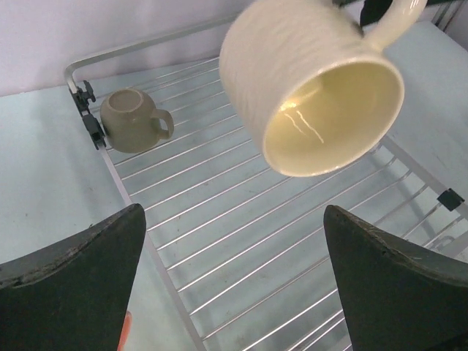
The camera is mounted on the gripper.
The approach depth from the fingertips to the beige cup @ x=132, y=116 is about 7.6 inches.
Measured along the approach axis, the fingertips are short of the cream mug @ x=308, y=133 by 3.5 inches.
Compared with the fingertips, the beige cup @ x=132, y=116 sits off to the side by 4.4 inches left.
